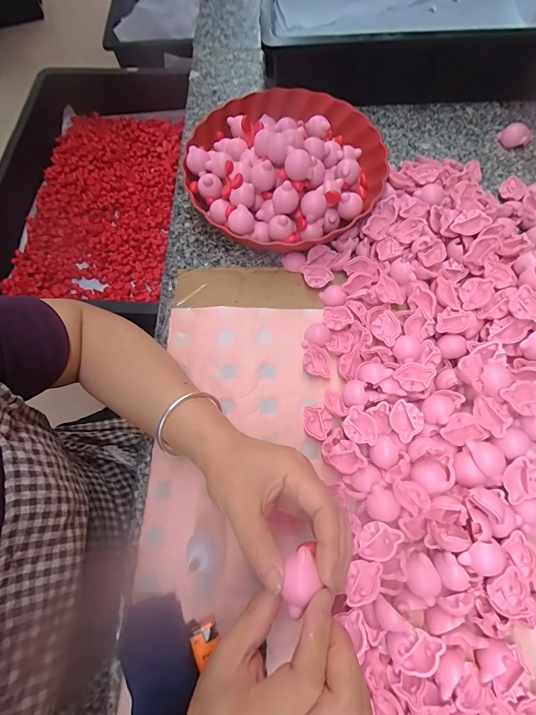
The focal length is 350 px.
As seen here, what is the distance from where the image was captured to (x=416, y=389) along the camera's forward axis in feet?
1.058

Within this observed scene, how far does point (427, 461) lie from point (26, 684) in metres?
0.316

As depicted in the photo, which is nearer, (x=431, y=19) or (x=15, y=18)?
(x=431, y=19)

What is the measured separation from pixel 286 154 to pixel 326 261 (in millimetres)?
119

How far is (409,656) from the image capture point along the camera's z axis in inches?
10.75

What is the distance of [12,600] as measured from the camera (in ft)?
0.709

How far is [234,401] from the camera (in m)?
0.356

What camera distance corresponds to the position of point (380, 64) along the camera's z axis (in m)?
0.430

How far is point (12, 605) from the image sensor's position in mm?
215

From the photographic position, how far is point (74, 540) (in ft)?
0.888

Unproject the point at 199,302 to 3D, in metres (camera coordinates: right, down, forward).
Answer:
(-0.078, -0.063, 0.397)

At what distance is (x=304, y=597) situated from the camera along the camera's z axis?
20.4 centimetres

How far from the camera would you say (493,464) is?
0.281 metres

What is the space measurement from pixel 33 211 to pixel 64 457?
0.640m

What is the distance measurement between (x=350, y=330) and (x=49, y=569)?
0.324 metres

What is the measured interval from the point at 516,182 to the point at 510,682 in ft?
1.689

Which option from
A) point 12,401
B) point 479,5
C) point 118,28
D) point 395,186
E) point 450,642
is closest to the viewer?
point 12,401

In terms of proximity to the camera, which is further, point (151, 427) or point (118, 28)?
point (118, 28)

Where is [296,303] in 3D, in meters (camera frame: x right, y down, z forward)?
(0.033, -0.061, 0.395)

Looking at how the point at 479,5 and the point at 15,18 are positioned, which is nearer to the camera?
the point at 479,5

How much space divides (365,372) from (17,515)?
0.973ft

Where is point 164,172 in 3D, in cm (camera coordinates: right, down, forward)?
(-22.2, -40.0, 75.1)

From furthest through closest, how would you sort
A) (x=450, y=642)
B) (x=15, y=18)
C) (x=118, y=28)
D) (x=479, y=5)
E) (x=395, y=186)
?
(x=15, y=18)
(x=118, y=28)
(x=479, y=5)
(x=395, y=186)
(x=450, y=642)
